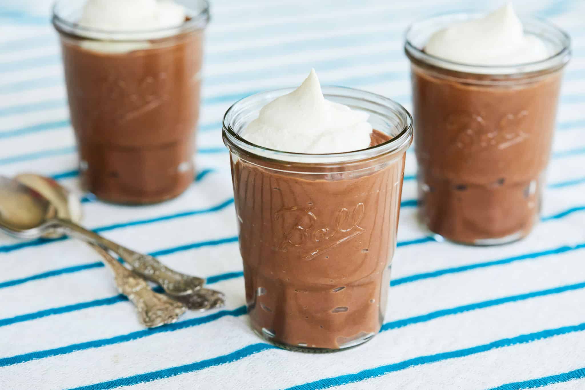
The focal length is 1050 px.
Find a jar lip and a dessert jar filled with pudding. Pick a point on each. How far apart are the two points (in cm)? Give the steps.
Jar lip: pixel (322, 158), depth ≈ 39.9 cm
Dessert jar filled with pudding: pixel (316, 210), depth ≈ 41.0 cm
Difference in the image plane ≈ 2.0 cm
Depth difference = 41.0 − 39.9 = 1.1 cm
Distance = √(difference in the image plane² + depth difference²) = √(2.0² + 1.1²) = 2.3 cm
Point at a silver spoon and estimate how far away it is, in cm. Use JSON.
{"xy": [74, 215], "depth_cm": 53.6}
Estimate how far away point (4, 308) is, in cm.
47.2
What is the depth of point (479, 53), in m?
0.484
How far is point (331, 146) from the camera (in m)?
0.409
